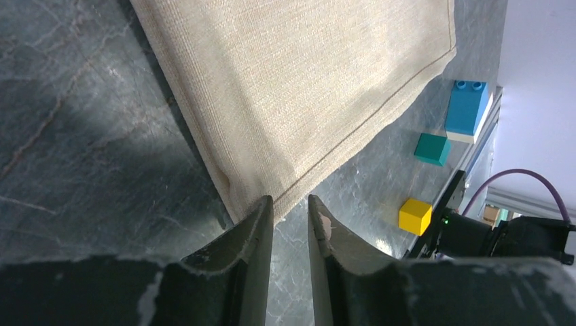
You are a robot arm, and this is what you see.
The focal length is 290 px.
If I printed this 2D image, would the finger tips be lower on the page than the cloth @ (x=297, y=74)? Yes.
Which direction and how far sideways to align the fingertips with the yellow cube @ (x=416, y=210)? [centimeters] Approximately 13 cm right.
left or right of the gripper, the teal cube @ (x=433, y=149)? right
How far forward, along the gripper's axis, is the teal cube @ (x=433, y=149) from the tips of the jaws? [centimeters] That'd be 12 cm.
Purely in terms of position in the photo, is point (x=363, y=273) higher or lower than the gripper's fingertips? Point (x=363, y=273) is lower in the photo.
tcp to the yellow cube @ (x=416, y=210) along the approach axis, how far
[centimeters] Looks like 8 cm.
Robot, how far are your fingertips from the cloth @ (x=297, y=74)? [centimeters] Distance is 6 cm.
